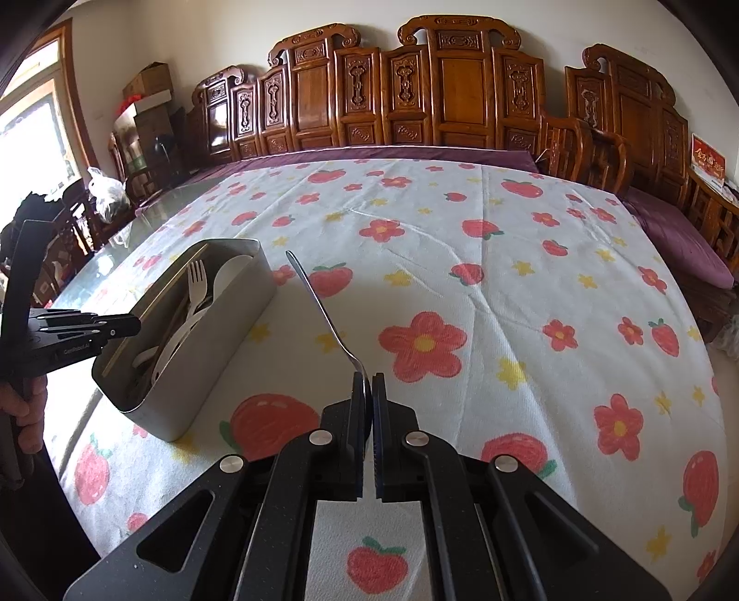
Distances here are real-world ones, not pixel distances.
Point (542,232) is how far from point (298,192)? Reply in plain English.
A string stretched from point (298,192) to point (542,232) would measure 42.1 cm.
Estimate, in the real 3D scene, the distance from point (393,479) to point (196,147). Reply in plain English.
distance from point (393,479) to point (196,147) is roughly 216.5 cm
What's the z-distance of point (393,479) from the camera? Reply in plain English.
The z-distance from the camera to point (393,479) is 6.7 cm.
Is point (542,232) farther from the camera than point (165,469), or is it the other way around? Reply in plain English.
Depth comparison of point (542,232) and point (165,469): the farther is point (542,232).
